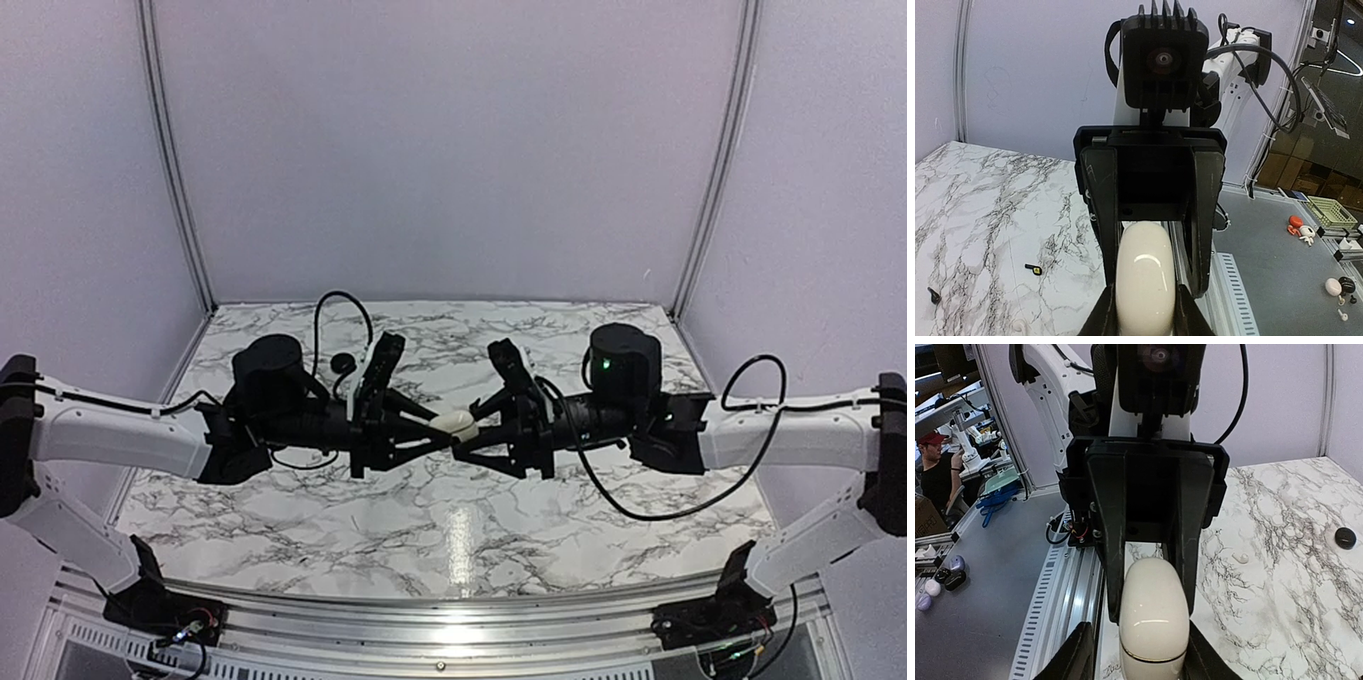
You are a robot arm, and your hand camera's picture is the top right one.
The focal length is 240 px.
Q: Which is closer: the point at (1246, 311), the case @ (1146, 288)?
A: the case @ (1146, 288)
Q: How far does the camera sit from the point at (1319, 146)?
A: roughly 2.454 m
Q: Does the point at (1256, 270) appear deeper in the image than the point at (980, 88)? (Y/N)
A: N
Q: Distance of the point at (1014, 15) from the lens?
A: roughly 0.513 m
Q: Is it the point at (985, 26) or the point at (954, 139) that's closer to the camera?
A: the point at (985, 26)
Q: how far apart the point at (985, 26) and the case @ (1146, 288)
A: roughly 0.818 m
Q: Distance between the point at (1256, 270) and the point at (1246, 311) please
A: roughly 0.118 m
